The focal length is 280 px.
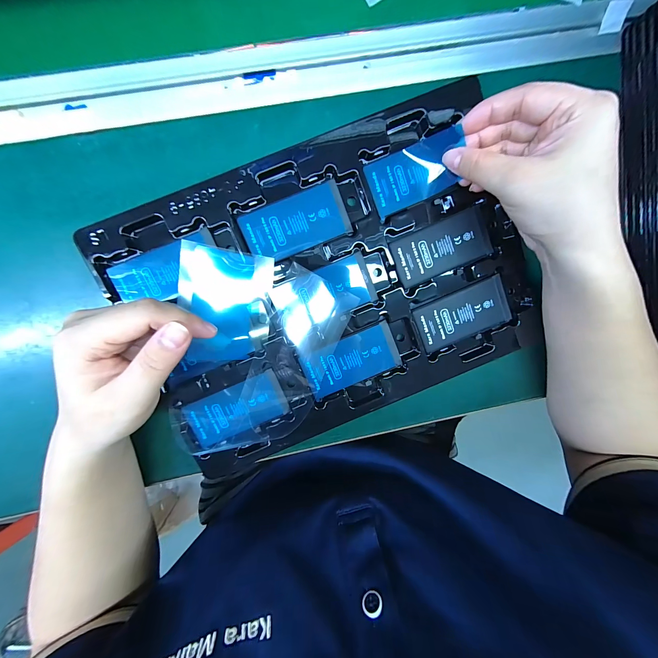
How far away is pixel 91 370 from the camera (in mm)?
153

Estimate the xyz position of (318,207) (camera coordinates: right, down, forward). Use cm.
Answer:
(-0.8, -9.9, 22.5)

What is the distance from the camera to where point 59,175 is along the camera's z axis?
0.213m

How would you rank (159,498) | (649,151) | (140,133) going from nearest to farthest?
(140,133) < (649,151) < (159,498)

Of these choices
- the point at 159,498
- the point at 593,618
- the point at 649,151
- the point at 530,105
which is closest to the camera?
the point at 593,618

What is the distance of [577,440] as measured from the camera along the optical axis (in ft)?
0.858

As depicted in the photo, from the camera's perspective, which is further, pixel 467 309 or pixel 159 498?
pixel 159 498

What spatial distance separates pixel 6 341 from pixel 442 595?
0.370 metres

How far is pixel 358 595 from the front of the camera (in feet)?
0.545

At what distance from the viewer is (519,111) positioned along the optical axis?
181 millimetres

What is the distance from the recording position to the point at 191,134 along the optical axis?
0.718ft

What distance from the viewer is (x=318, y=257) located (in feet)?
0.767

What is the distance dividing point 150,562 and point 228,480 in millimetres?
107

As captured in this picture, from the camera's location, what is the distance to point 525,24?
0.233m

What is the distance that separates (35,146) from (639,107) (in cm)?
49.0

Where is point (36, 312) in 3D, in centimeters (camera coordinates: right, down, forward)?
(-24.0, -1.3, 22.8)

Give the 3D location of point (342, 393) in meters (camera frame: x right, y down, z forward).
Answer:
(0.012, 0.059, 0.251)

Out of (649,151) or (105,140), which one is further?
(649,151)

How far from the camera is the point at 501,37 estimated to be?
0.235 metres

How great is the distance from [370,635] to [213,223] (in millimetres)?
279

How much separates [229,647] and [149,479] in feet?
0.500

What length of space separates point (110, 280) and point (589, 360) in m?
0.379

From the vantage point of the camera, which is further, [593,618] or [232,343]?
[232,343]
